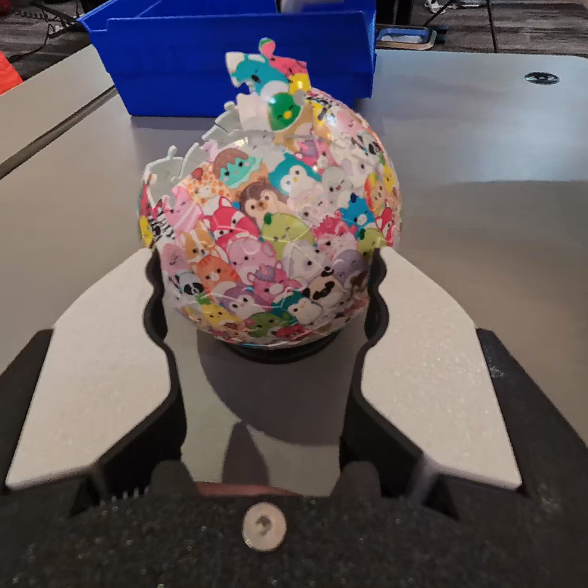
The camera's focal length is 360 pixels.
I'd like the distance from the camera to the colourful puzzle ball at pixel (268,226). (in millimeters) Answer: Around 125mm.
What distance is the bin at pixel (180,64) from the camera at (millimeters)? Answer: Close to 354mm.
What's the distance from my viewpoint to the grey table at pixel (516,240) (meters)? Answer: I'd say 0.271m.
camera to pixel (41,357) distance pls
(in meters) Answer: Somewhere near 0.077m.
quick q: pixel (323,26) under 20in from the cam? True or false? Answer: True.
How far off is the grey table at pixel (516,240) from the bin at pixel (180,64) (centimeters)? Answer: 35.0cm
